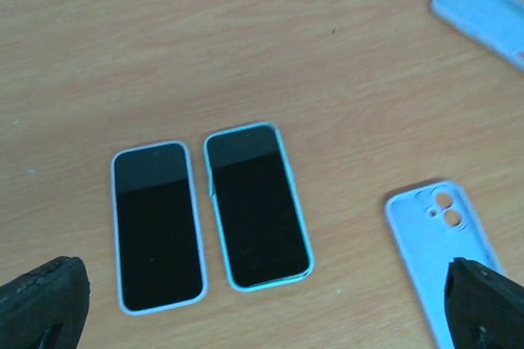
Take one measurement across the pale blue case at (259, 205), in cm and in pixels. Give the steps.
Actual size: about 7.7 cm
Edge pixels: (215, 215), (297, 197)
Apparent size = sqrt((297 - 215)^2 + (215 - 197)^2) = 84 px
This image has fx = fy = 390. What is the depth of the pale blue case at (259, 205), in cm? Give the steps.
Distance = focal length * actual size / apparent size = 390 * 7.7 / 84 = 35.8 cm
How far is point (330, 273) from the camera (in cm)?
33.9
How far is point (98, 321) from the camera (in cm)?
32.5
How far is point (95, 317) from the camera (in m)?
0.327
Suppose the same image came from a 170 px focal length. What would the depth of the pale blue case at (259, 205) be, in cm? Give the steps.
Distance = focal length * actual size / apparent size = 170 * 7.7 / 84 = 15.6 cm
